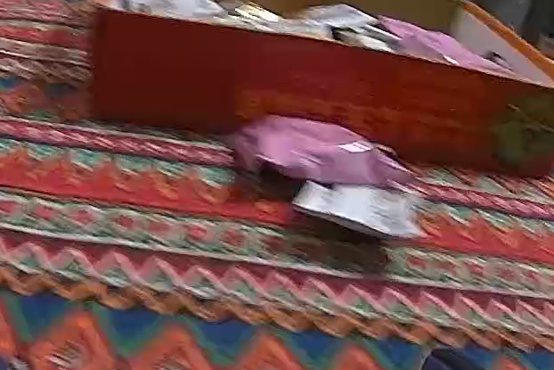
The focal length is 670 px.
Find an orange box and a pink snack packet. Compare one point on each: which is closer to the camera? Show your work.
Orange box: pixel (158, 70), depth ≈ 37.1 cm
Pink snack packet: pixel (312, 151), depth ≈ 33.5 cm
Compare the depths: 33.5 < 37.1
Closer: pink snack packet
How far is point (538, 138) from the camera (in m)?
0.408
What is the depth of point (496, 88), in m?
0.386
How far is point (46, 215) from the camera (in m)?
0.296
